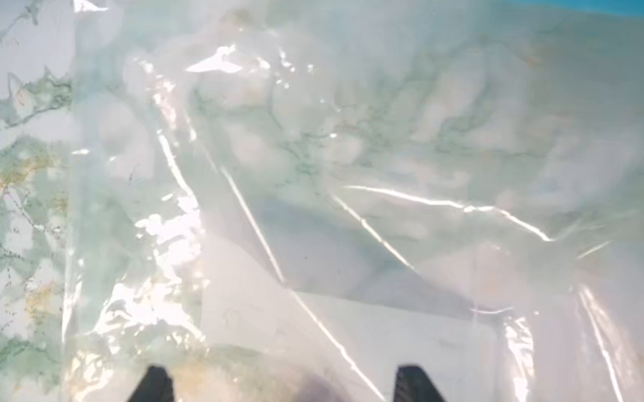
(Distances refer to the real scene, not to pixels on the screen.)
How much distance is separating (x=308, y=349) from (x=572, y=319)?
0.111 metres

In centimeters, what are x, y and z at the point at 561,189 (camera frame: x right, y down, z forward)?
(9.3, -0.7, 20.9)

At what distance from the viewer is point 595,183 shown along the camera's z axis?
0.205m

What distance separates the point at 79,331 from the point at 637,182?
0.293 meters

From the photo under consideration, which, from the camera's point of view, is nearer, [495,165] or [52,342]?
[495,165]

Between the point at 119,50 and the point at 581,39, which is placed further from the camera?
the point at 119,50

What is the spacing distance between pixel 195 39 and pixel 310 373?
170 mm

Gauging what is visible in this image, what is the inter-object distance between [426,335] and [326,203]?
6.7 centimetres

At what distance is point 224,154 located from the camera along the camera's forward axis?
0.260 m

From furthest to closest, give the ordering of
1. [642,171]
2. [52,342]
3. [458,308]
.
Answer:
[52,342] > [458,308] > [642,171]

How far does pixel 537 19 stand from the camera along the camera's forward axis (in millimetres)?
207

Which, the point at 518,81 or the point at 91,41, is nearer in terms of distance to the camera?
the point at 518,81

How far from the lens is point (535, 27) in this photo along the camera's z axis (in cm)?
20.7

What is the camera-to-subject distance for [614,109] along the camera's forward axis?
20.1 centimetres

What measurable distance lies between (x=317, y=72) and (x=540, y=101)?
97mm

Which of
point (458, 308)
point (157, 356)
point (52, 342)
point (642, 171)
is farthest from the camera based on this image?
point (52, 342)

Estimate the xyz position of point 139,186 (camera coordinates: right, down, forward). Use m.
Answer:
(-0.105, -0.009, 0.281)

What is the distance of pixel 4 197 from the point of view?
1.060 feet

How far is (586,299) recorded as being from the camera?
210mm

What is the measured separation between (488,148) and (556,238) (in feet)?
0.132

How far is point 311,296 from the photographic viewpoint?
0.813 feet

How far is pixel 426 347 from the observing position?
23.1 centimetres

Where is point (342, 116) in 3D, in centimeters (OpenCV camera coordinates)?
(1.0, -3.9, 23.7)
